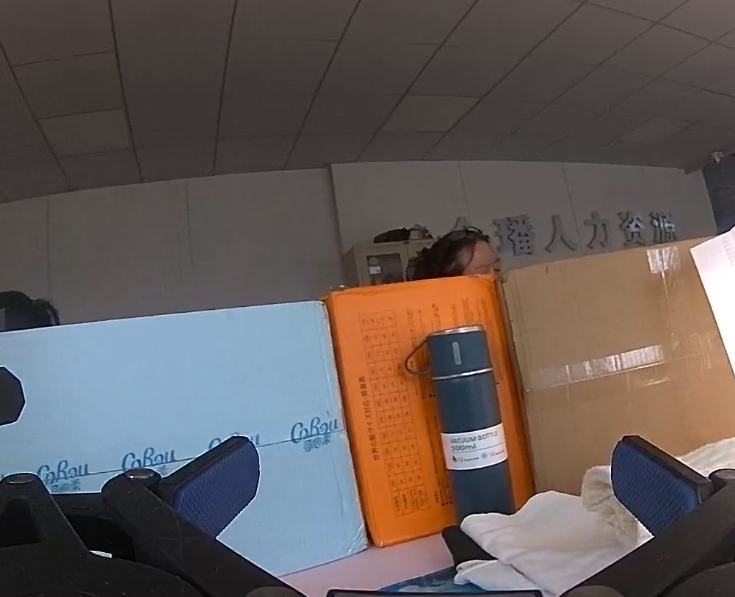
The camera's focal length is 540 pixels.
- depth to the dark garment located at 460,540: 0.5 m.
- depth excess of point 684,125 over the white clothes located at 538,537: 3.8 m.
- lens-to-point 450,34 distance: 2.7 m.
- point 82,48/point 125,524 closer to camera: Point 125,524.
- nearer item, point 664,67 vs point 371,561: Point 371,561.
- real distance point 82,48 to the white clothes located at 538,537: 2.8 m.
